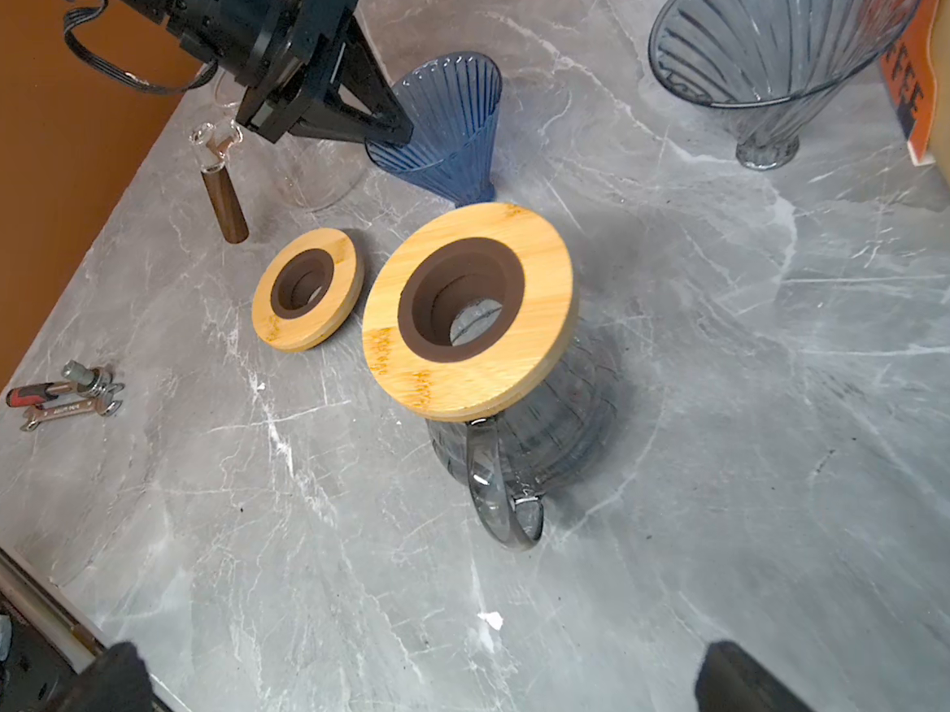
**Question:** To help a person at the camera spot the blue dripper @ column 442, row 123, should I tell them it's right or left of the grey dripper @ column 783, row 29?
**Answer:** Left.

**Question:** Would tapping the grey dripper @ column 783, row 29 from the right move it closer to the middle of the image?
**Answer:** Yes.

